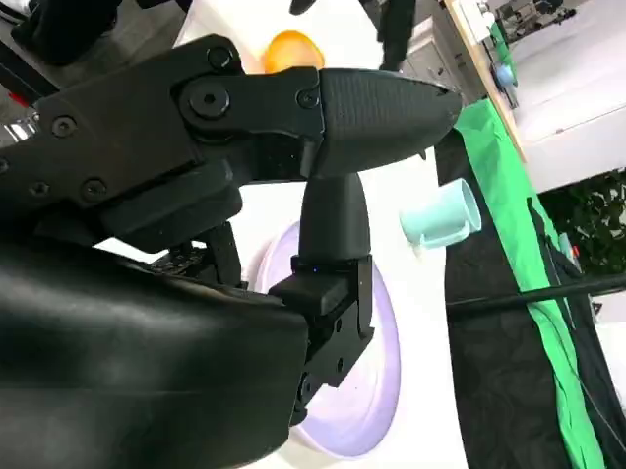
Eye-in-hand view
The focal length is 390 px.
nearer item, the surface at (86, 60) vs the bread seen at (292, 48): bread seen at (292, 48)
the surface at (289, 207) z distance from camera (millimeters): 340
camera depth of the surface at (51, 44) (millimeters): 865
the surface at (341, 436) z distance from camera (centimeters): 27
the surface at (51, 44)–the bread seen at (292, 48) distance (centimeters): 78
